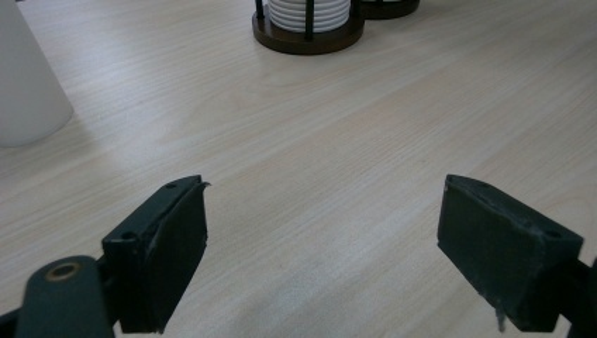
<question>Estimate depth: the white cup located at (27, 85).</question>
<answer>Approx. 17.9 cm.</answer>
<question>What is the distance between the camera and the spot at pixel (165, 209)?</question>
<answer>Approx. 7.4 cm.</answer>
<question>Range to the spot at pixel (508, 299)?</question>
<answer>Approx. 6.9 cm.</answer>
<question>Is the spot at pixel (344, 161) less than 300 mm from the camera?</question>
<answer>Yes.</answer>
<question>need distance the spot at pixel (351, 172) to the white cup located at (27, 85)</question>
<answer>Approx. 19.7 cm.</answer>
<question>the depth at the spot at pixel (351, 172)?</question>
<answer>Approx. 17.3 cm.</answer>
